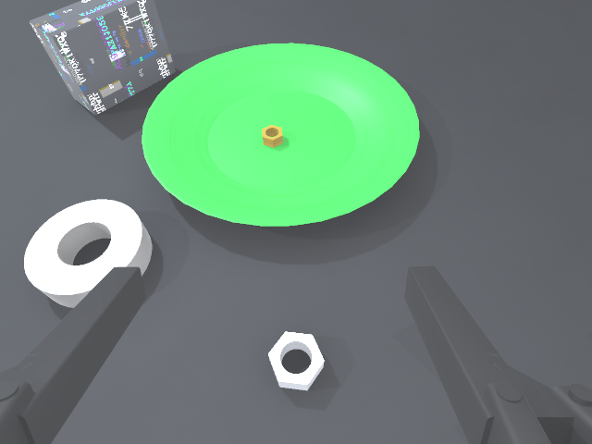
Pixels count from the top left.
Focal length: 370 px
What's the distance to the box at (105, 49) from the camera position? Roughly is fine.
Somewhere near 31 centimetres.
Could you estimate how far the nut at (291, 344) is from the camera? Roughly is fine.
20 centimetres or so.
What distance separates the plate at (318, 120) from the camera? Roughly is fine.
32 centimetres.
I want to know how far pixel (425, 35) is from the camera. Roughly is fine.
The depth is 41 centimetres.
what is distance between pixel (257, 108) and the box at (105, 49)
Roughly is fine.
About 13 centimetres apart.
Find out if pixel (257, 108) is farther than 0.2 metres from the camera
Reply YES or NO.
YES.
